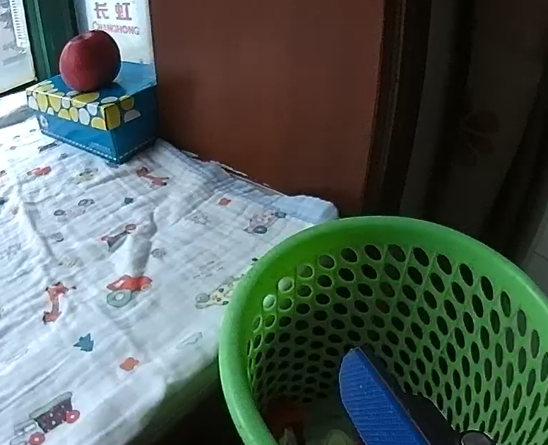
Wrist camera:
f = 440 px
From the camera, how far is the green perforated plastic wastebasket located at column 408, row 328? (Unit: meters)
0.413

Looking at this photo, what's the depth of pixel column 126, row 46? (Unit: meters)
1.040

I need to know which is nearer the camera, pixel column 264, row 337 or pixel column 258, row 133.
pixel column 264, row 337

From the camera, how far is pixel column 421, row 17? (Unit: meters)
0.357

